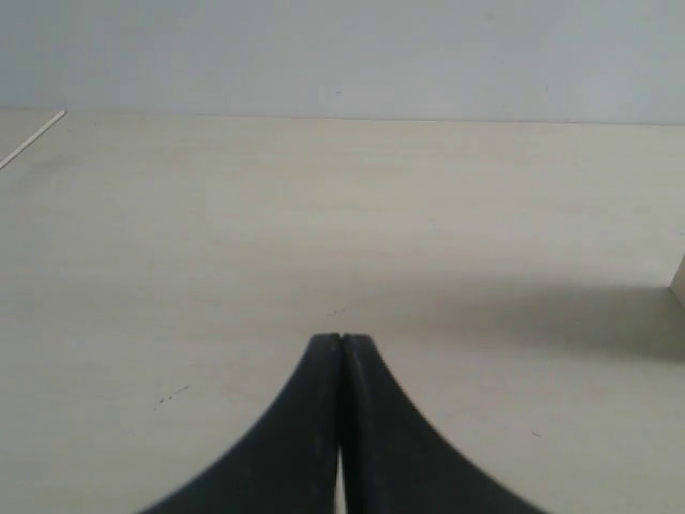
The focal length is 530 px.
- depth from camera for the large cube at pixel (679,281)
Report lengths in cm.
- I'd estimate 39.8 cm.
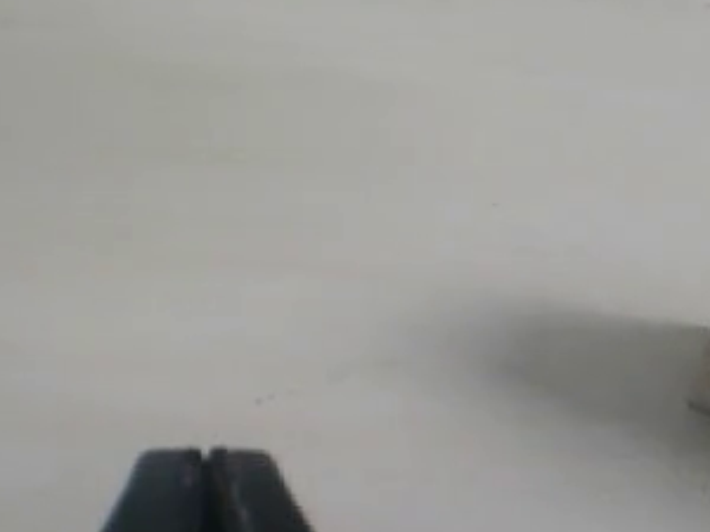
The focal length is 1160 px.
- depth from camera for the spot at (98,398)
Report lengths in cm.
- I'd estimate 37.2 cm.
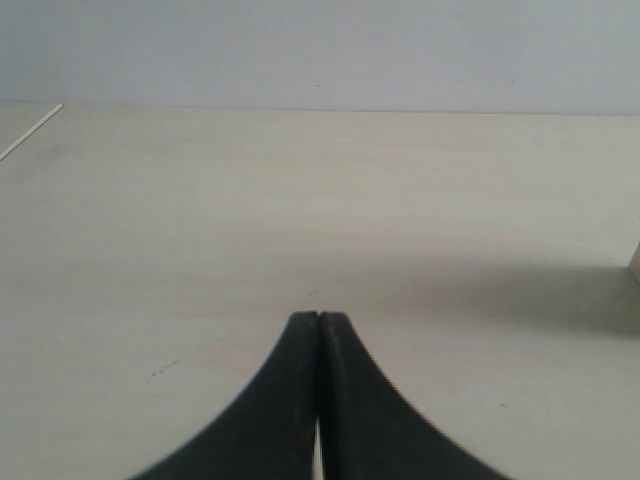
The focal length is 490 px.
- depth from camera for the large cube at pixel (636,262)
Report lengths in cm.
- I'd estimate 39.7 cm.
